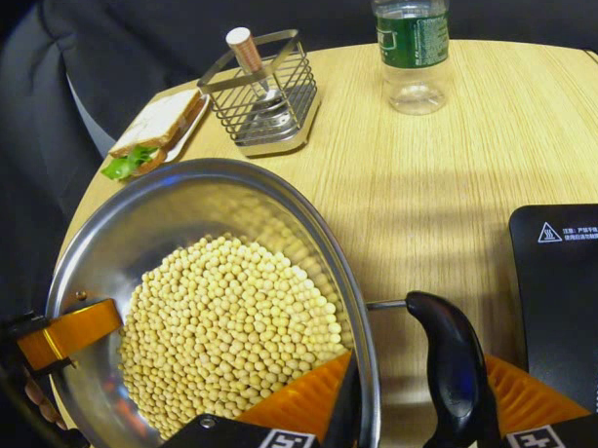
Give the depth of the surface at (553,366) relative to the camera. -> about 9.9cm
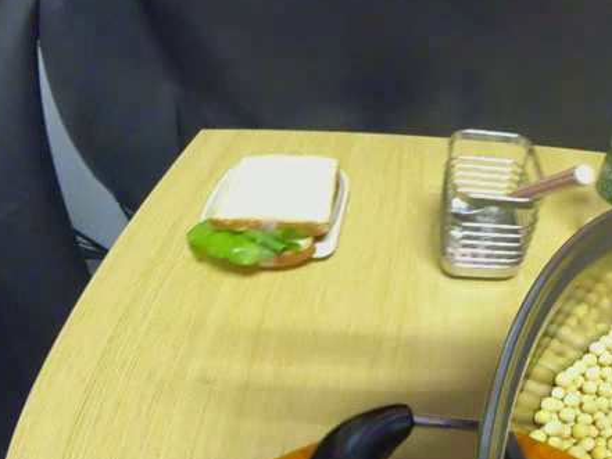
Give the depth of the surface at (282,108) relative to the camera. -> about 56.8cm
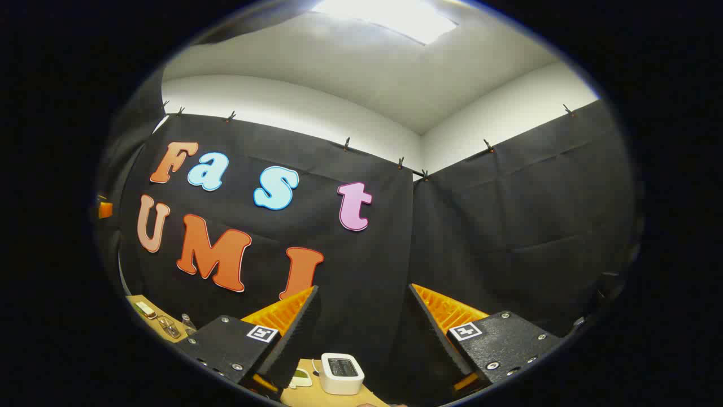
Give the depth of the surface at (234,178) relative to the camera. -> about 66.2cm
